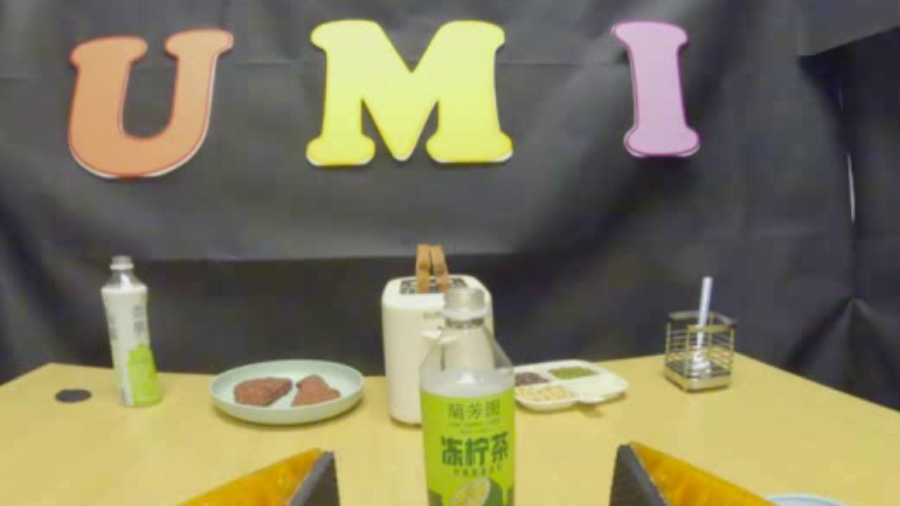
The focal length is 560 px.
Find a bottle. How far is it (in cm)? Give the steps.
Position in the image: (465, 379)
Edges: (424, 422), (514, 420)
Apparent span = sqrt((514 - 424)**2 + (422 - 420)**2) = 90 px
Actual span ~ 5.6 cm
Depth = focal length * actual span / apparent span = 560 * 5.6 / 90 = 34.8 cm
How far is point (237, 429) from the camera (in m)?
0.533
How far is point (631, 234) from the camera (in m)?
0.940
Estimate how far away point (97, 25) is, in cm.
73.9
